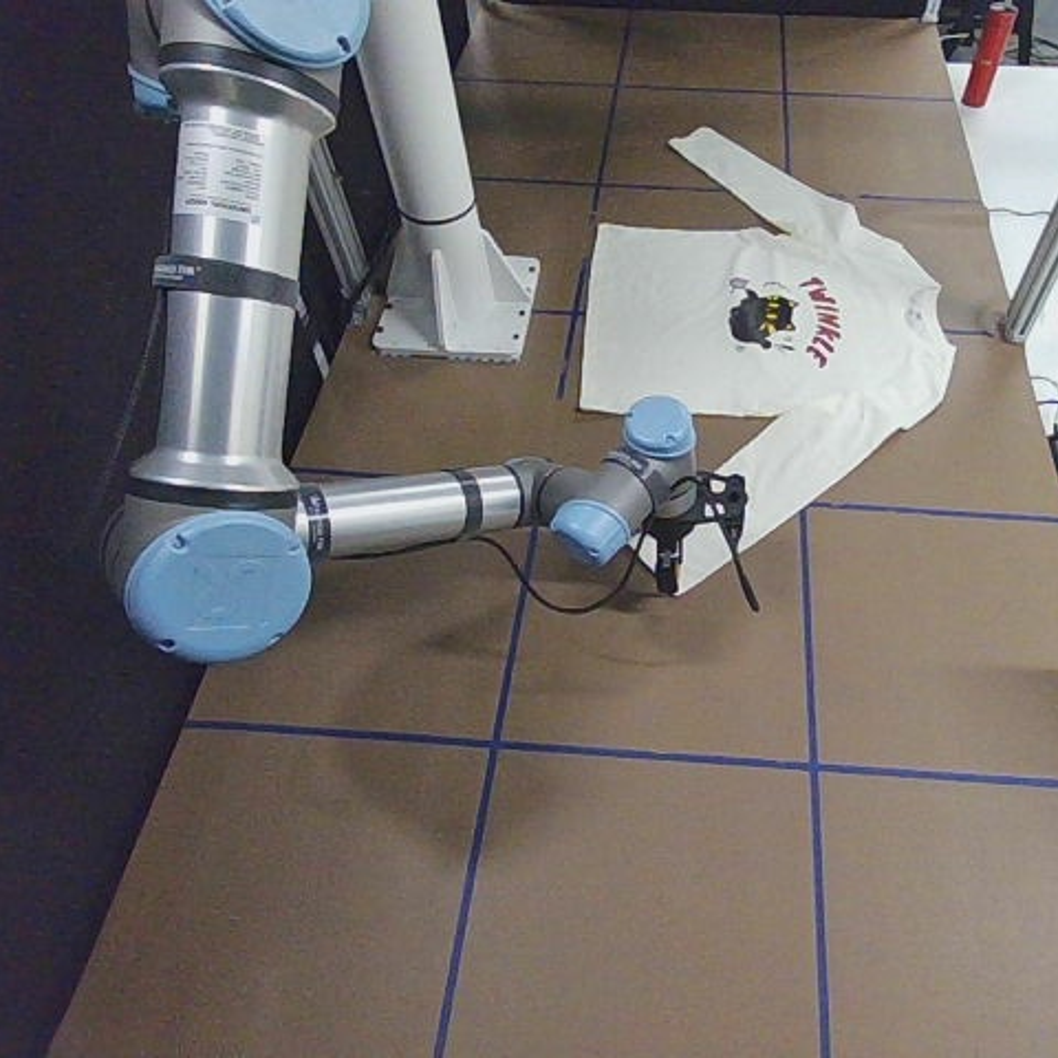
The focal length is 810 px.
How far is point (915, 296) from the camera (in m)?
1.50
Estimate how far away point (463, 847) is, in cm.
95.1
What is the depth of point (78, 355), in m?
0.86
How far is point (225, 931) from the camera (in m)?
0.90
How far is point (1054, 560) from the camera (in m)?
1.18
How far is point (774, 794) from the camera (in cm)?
98.6
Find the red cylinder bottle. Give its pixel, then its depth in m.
(995, 34), 1.951 m
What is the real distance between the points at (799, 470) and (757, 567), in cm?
19.2
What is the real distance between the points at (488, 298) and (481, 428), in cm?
28.0
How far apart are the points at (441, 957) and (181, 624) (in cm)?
53.1
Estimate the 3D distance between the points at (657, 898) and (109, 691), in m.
0.69
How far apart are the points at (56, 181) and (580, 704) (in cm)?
80.2
